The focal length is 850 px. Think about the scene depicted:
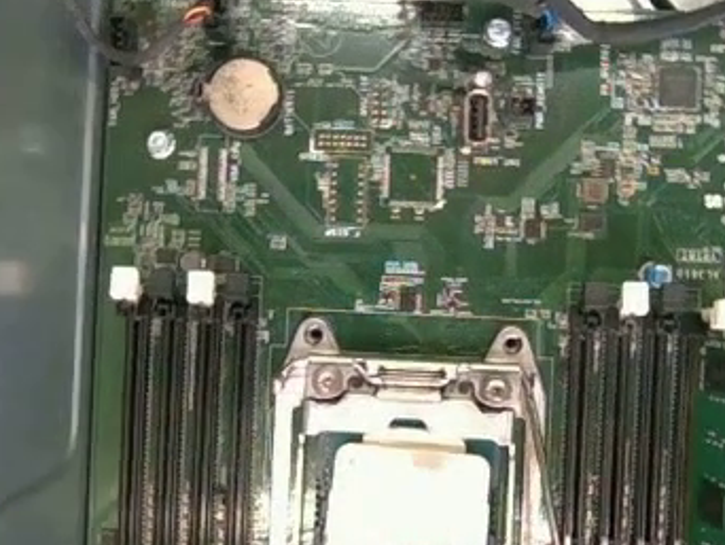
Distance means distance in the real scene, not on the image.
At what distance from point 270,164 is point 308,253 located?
2.8 centimetres

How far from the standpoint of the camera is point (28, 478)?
8.18 inches

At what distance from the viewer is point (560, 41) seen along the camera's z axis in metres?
0.24

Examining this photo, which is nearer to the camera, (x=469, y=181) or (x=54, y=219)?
(x=54, y=219)

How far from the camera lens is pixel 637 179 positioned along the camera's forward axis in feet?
0.78

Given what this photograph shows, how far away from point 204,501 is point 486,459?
8.0 centimetres

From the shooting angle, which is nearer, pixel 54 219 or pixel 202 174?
pixel 54 219

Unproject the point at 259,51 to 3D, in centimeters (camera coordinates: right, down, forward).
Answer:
(-2.9, -6.3, 24.0)

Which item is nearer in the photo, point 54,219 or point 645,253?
point 54,219

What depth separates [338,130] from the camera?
239 mm

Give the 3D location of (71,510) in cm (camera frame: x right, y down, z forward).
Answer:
(-8.1, 6.6, 23.4)

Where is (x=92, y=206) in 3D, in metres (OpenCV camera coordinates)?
(-0.076, -0.018, 0.237)

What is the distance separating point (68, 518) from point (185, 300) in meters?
0.07

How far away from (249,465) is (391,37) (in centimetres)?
12.7

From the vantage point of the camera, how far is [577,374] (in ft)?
0.77

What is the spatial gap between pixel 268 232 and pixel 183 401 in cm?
5.3

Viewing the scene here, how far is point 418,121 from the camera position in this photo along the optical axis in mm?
238

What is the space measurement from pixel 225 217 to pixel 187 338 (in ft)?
0.12

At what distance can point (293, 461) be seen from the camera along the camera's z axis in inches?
9.30

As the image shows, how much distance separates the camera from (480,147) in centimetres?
23.7

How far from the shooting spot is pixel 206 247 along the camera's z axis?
24.0 cm
